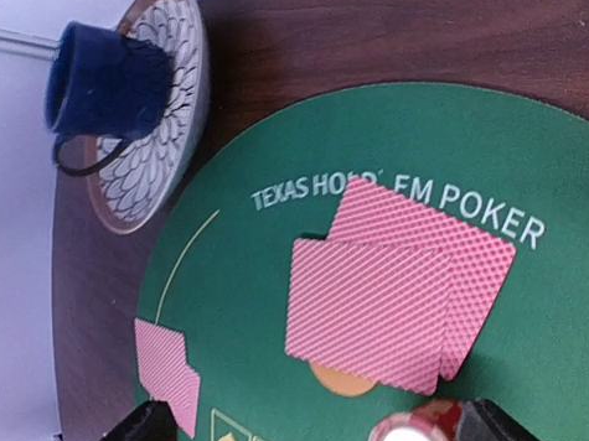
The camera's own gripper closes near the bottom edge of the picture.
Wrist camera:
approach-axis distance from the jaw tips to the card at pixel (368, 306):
9 centimeters
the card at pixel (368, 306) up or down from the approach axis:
down
